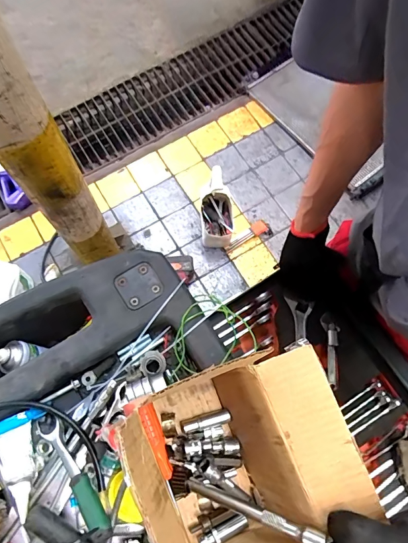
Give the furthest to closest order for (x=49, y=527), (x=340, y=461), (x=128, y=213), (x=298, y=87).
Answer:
(x=298, y=87), (x=128, y=213), (x=49, y=527), (x=340, y=461)

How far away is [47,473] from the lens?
38.2 centimetres

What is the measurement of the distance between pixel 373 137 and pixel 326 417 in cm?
39.2

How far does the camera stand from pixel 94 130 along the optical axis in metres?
1.84

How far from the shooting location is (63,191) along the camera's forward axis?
0.89m

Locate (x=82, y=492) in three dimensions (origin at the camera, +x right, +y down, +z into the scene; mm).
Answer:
(-124, 224, 350)

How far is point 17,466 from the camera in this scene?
1.232 feet

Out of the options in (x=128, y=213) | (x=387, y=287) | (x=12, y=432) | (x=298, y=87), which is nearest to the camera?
(x=12, y=432)

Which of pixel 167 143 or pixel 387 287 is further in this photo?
pixel 167 143

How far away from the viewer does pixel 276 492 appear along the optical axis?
332mm

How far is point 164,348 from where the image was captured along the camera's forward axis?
1.460 ft

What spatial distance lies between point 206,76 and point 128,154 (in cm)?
60.3

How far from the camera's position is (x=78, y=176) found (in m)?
0.91

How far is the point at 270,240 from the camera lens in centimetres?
155.4

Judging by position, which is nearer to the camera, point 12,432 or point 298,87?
point 12,432

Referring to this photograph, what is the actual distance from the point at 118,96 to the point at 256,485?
6.399 ft

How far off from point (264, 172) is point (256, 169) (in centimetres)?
3.7

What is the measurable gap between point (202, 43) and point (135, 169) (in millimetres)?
806

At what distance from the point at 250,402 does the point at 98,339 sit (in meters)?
0.20

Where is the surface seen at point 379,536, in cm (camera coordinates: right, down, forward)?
(11.9, 18.1, 24.0)

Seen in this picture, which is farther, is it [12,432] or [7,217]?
[7,217]

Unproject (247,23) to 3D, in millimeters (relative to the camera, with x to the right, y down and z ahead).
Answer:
(212, -1229, 1979)

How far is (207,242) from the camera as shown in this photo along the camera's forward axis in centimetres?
146.4
